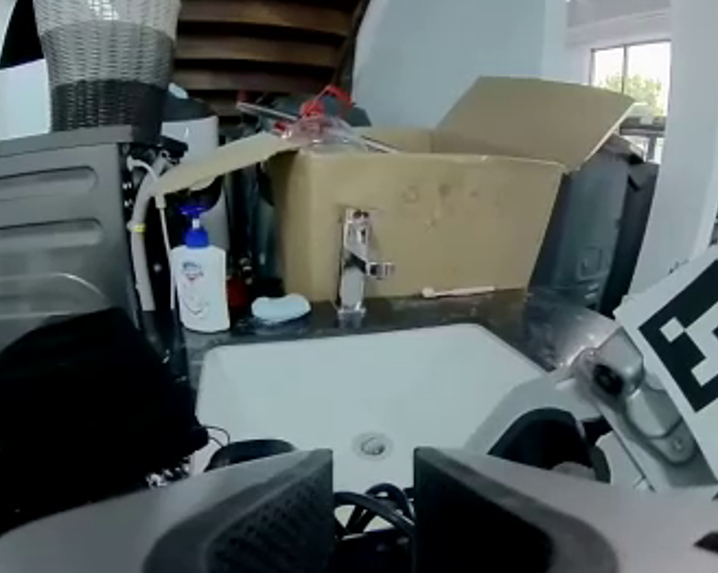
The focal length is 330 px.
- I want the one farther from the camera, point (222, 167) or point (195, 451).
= point (222, 167)
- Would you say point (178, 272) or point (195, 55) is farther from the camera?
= point (195, 55)
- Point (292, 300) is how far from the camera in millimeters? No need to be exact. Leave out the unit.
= 506
